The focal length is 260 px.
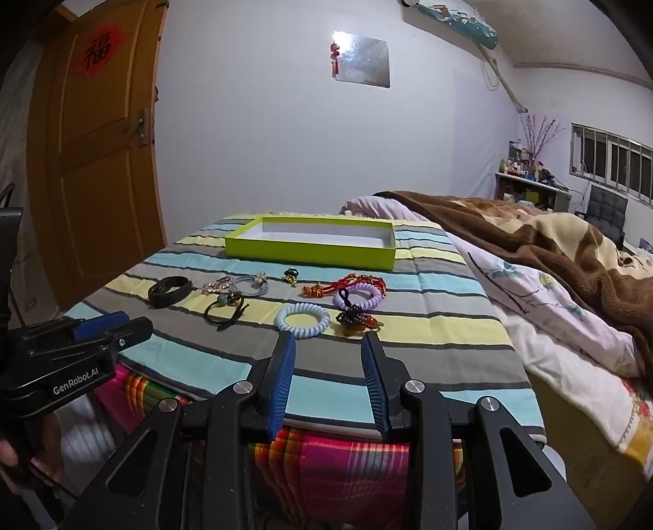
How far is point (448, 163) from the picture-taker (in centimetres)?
175.6

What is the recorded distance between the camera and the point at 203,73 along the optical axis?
1.025m

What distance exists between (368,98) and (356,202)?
0.979 meters

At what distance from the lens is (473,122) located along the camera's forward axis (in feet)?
5.489

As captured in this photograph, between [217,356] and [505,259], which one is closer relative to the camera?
[217,356]

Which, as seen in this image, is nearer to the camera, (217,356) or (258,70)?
(217,356)

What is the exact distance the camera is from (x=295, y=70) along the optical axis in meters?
1.185

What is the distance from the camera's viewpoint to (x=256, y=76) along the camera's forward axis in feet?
3.733

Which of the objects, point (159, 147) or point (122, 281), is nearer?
point (122, 281)

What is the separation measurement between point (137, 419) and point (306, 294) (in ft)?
0.769

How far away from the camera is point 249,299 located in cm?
29.8

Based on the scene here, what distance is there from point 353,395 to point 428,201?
0.829 metres

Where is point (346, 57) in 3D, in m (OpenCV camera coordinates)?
(0.122, -1.307, 1.200)

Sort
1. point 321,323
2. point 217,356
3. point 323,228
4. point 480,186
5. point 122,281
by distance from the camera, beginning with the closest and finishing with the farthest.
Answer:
point 217,356
point 321,323
point 122,281
point 323,228
point 480,186

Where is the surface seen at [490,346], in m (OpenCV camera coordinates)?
(0.164, 0.080, 0.206)

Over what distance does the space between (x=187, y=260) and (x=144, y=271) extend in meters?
0.084

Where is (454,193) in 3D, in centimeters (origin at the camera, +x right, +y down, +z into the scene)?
(106.6, -60.8, 188.2)

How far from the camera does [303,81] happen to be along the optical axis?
1.229 meters

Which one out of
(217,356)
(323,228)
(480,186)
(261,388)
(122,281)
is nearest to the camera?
(261,388)

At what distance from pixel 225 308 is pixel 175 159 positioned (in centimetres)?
135.5

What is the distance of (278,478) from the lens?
12.4 cm

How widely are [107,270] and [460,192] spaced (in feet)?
8.410

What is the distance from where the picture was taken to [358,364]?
0.201 meters
